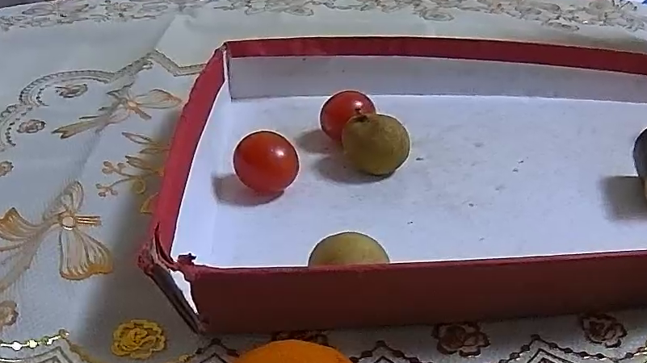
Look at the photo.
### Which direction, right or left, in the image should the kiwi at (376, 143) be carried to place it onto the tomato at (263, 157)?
left

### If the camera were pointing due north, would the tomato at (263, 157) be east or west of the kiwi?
west

